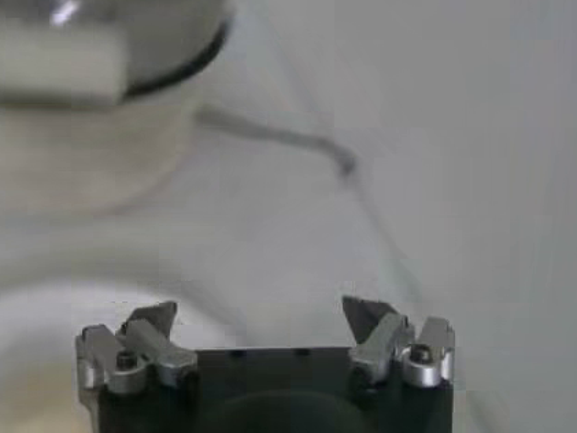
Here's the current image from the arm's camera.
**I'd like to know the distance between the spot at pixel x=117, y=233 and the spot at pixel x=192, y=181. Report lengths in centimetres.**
Approximately 10.2 centimetres.

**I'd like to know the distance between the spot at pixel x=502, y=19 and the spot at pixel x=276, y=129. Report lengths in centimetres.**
Approximately 45.5 centimetres.

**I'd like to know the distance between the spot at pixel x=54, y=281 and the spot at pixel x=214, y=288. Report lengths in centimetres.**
Approximately 13.5 centimetres.

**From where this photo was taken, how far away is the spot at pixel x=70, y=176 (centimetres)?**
About 33.0 centimetres from the camera.

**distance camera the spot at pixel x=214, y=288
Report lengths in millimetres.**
Somewhere near 406 millimetres.

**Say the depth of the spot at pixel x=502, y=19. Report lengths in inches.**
About 29.5 inches.

